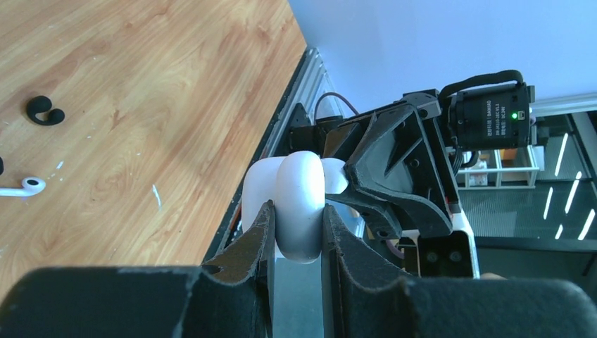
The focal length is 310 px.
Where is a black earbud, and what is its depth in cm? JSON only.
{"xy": [40, 103], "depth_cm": 25.8}
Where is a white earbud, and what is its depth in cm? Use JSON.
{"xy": [34, 184], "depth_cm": 25.5}
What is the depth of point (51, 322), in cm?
3.0
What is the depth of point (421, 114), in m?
0.202
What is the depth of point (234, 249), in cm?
9.0
